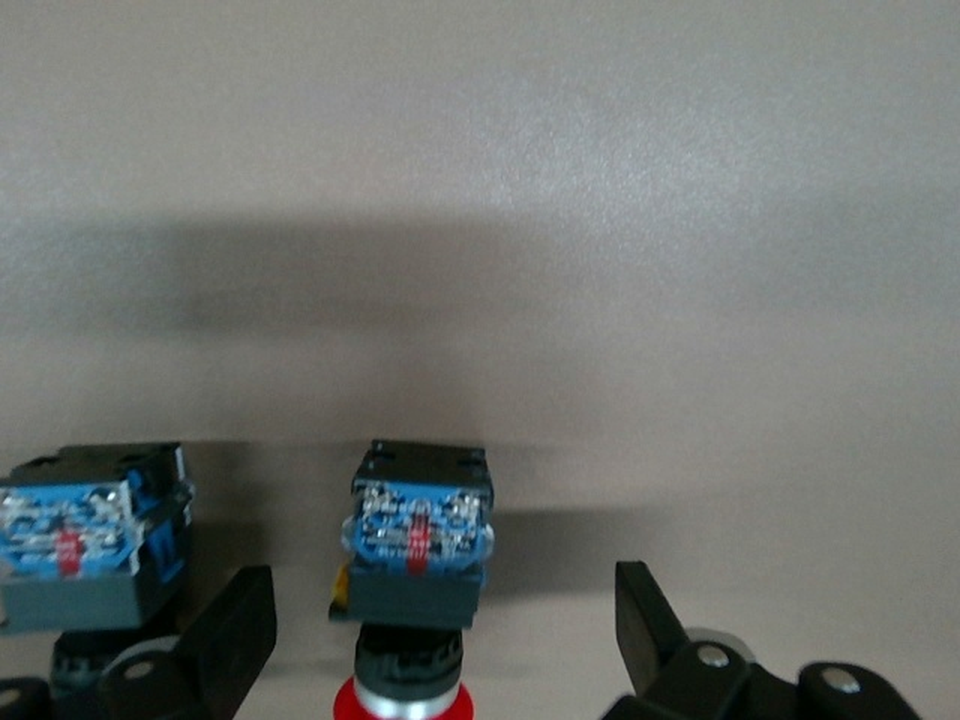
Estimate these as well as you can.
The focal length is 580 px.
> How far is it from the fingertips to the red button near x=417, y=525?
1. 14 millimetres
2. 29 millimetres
2. 29 millimetres
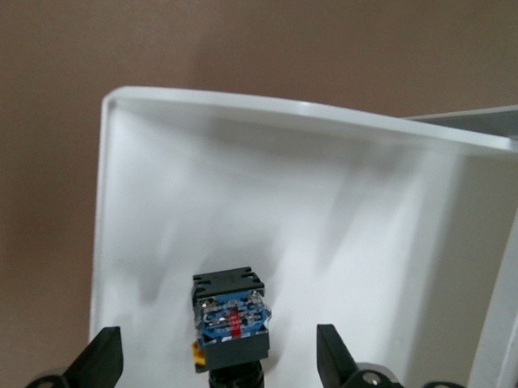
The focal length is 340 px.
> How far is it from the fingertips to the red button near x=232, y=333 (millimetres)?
7 millimetres
